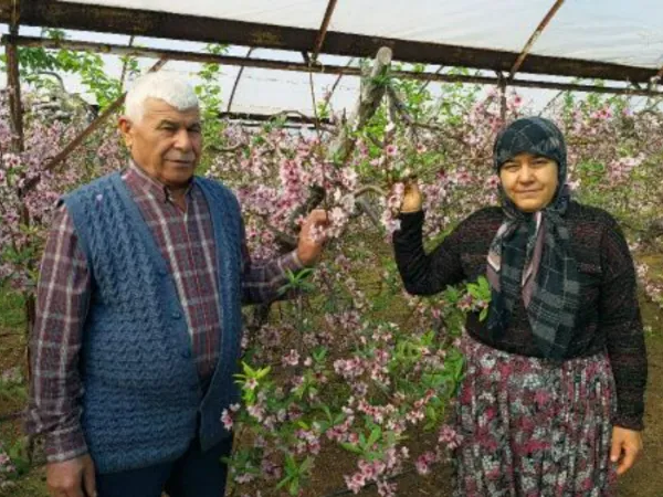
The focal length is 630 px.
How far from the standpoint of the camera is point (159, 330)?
6.34 ft

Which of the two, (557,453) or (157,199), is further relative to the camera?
(557,453)

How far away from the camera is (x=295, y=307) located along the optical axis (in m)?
2.85

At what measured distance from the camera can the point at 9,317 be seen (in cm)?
654

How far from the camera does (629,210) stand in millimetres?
7813

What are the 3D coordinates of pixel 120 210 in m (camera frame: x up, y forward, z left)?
(0.12, 1.94, 0.66)

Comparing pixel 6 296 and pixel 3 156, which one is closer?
pixel 3 156

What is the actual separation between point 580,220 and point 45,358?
193 centimetres

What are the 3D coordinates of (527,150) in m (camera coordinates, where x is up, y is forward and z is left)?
(0.35, 2.23, -0.69)

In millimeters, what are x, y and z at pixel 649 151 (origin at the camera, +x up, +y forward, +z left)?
(1039, 6800, -3412)

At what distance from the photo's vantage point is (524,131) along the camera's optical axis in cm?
226

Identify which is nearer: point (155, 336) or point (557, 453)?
point (155, 336)

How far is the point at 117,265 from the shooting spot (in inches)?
74.9

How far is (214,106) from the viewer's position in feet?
18.4

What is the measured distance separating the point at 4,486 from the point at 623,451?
3.45 metres

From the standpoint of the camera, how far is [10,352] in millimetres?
5846

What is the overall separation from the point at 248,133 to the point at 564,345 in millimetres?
4718

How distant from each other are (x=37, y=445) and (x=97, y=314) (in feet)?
8.73

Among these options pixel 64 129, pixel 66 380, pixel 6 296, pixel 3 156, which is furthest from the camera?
pixel 64 129

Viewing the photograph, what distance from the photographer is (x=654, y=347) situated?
21.0 feet

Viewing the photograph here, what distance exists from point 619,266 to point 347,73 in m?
2.58

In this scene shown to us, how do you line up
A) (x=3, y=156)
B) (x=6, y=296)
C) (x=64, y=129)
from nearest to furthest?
(x=3, y=156) < (x=6, y=296) < (x=64, y=129)

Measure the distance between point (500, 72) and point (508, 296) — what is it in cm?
441
